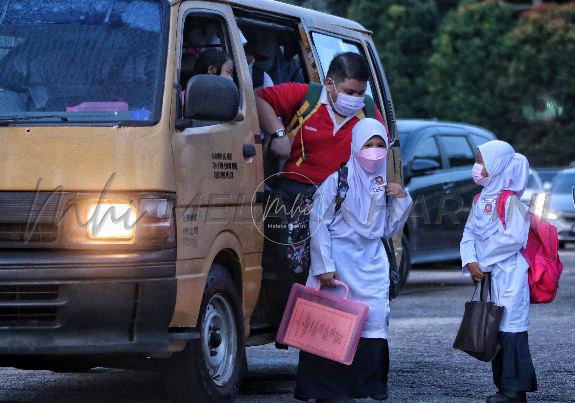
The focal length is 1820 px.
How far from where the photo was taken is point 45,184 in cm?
848

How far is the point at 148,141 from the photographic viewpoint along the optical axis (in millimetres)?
8617

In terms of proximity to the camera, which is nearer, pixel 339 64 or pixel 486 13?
pixel 339 64

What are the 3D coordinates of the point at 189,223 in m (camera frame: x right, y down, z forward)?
(-0.49, 0.11, 9.05)

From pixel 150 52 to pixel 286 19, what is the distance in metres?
3.13

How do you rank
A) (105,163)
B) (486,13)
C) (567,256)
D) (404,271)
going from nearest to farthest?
(105,163)
(404,271)
(567,256)
(486,13)

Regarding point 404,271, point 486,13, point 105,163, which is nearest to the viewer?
point 105,163

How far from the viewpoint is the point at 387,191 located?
33.7ft

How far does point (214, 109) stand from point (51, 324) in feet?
4.79

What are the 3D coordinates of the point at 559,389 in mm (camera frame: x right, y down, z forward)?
(1697, 1173, 11383)

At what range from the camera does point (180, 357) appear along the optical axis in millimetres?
9297

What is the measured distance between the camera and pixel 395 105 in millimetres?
80000

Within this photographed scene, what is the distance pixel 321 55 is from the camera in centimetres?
1284

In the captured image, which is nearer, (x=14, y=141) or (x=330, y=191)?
(x=14, y=141)

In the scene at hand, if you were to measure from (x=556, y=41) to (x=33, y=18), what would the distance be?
62722mm

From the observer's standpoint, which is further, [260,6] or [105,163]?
[260,6]

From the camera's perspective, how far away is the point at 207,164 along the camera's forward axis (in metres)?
9.52

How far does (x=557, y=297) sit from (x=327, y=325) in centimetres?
1158

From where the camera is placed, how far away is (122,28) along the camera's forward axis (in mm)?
9484

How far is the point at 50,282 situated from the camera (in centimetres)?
820

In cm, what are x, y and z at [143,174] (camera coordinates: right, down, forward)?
(-67, -12, 850)

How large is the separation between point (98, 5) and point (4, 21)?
0.52 metres

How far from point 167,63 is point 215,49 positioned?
152 centimetres
